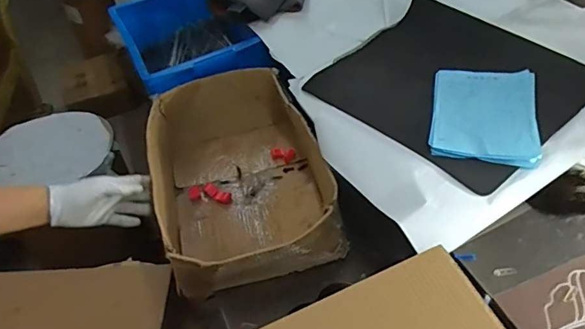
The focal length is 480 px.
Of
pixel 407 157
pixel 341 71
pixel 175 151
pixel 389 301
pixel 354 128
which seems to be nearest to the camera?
pixel 389 301

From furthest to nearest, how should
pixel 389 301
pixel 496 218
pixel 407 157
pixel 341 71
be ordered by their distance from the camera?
pixel 341 71 > pixel 407 157 > pixel 496 218 > pixel 389 301

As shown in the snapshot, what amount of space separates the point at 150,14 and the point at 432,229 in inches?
39.87

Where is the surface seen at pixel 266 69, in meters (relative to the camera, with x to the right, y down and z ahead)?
(-0.056, -0.203, 1.040)

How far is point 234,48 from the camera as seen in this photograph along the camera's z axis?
102.3cm

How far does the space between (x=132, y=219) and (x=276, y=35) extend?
0.496 m

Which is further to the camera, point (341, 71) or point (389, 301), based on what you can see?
point (341, 71)

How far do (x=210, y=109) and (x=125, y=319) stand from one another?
1.458ft

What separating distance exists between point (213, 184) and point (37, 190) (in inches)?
12.96

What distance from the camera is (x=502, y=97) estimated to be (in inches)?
30.18

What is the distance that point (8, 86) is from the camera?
1804mm

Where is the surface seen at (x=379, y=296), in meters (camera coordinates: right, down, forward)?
(0.101, 0.153, 0.558)

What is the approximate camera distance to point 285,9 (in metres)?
1.072

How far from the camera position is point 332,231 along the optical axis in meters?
0.717

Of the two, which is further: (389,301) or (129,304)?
(129,304)

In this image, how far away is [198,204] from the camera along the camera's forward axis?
0.911 metres

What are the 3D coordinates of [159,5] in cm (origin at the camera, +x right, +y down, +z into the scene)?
(-36.2, -43.2, 131.7)

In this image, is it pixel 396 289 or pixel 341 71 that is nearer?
pixel 396 289

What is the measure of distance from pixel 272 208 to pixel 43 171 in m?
0.841

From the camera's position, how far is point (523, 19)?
90.6cm

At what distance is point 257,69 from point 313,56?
0.138m

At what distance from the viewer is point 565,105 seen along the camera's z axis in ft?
2.437

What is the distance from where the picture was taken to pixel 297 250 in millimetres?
697
